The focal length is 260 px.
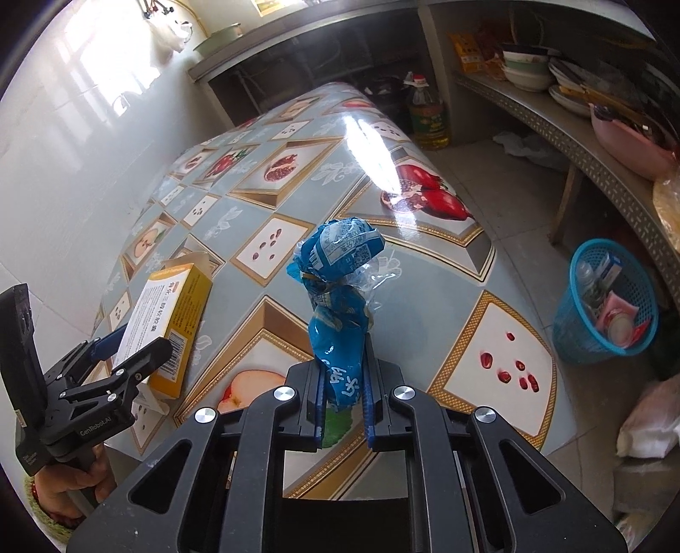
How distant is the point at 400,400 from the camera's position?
0.073 m

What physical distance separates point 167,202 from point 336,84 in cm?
49.5

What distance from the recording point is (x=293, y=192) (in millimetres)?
264

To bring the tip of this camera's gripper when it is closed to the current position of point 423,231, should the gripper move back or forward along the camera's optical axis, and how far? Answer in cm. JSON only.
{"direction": "forward", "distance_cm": 4.1}

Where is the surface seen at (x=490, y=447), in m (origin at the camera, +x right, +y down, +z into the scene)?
(0.037, 0.043, 0.050)

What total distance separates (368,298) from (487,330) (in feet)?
0.237

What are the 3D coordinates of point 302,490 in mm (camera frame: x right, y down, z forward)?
(-25, 116, 108)

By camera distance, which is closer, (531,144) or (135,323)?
(135,323)

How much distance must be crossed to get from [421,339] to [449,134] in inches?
44.74

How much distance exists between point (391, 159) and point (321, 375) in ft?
0.712

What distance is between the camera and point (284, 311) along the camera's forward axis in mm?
180

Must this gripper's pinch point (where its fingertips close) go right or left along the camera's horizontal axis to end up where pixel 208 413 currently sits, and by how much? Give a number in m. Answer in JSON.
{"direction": "left", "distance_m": 0.042}

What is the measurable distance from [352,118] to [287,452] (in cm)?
39.6

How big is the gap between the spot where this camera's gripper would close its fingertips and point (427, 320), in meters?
0.045

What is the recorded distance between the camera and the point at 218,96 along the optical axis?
903 millimetres

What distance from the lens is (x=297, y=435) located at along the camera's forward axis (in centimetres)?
6.3

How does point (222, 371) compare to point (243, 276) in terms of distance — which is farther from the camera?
point (243, 276)

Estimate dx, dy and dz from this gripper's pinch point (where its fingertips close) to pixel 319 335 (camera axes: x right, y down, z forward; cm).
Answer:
(-1.2, -1.5, -2.8)

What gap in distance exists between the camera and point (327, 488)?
106 millimetres

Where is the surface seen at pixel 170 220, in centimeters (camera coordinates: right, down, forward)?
(-31.3, -10.6, 37.8)

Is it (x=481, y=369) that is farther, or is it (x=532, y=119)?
(x=532, y=119)

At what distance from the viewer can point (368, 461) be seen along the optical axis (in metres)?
0.108

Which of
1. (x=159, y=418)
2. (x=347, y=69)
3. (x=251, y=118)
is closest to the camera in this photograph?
(x=159, y=418)

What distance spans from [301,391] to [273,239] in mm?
175

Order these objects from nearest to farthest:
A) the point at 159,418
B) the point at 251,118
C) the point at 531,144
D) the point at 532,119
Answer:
the point at 159,418
the point at 532,119
the point at 531,144
the point at 251,118

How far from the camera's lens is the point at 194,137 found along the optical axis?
2.560 ft

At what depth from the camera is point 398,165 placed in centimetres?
22.6
